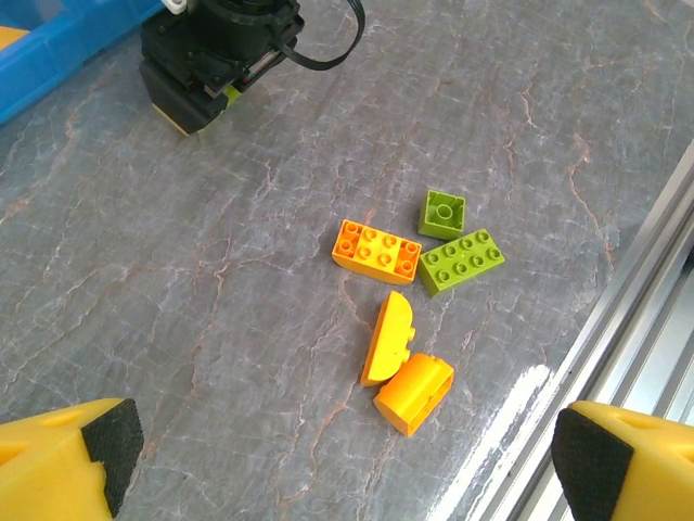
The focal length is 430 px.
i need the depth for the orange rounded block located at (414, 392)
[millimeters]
269 millimeters

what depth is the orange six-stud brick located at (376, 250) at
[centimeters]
32.3 centimeters

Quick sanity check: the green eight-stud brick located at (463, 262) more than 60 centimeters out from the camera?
no

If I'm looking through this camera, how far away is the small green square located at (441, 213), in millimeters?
350 millimeters

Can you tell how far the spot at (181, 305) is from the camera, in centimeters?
30.7 centimeters

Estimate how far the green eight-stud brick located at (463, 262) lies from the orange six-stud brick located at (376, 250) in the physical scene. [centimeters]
6.9 centimeters

